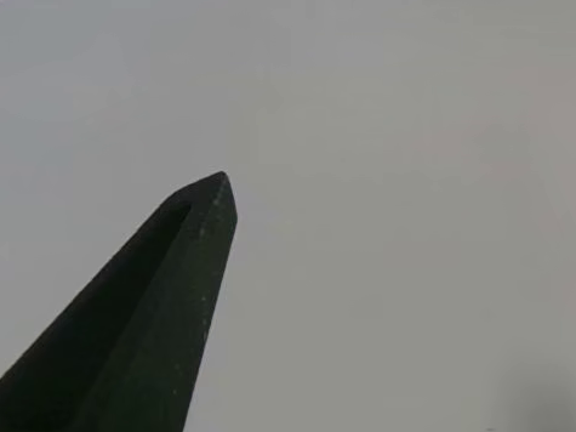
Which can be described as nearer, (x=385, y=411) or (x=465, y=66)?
(x=385, y=411)

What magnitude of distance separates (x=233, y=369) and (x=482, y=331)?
0.070 m

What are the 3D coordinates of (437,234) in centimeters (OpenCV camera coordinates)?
(4.7, 0.6, 24.2)

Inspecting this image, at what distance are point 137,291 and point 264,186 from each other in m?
0.185

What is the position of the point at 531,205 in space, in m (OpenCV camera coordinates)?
(0.078, -0.003, 0.241)

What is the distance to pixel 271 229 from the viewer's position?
0.864ft

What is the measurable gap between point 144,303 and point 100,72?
28.2 centimetres

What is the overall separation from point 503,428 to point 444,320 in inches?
1.52

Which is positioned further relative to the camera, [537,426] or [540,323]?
[540,323]

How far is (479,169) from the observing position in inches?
10.20

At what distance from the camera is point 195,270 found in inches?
4.26

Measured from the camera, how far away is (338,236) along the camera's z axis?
0.832 ft

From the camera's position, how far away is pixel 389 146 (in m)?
0.279

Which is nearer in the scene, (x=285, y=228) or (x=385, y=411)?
(x=385, y=411)

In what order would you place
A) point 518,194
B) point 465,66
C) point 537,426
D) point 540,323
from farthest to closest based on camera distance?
point 465,66
point 518,194
point 540,323
point 537,426

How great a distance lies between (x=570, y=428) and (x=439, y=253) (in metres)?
0.071

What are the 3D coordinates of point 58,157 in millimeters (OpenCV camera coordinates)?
(-84, -22, 320)

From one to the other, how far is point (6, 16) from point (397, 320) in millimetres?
283

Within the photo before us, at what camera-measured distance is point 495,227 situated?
23.9cm

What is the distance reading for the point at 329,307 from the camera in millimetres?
233

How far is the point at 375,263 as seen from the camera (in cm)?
24.1

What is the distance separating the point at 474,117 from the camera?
0.279 m

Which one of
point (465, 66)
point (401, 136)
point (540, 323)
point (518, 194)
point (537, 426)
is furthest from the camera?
point (465, 66)
